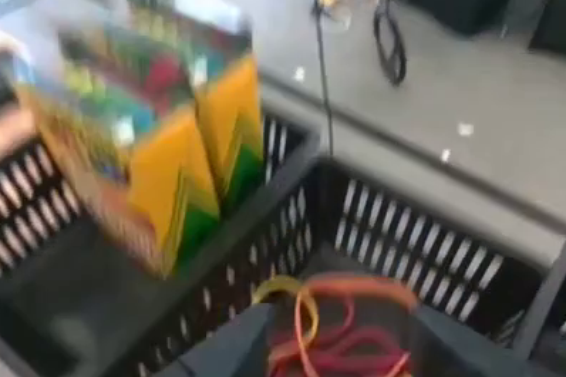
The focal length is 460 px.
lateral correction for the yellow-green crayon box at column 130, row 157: Left.
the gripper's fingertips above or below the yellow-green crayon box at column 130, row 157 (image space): Below.
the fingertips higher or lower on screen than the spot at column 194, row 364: Higher.
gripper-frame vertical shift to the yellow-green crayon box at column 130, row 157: Up by 30 millimetres.
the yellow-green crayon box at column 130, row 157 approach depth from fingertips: 51 millimetres.
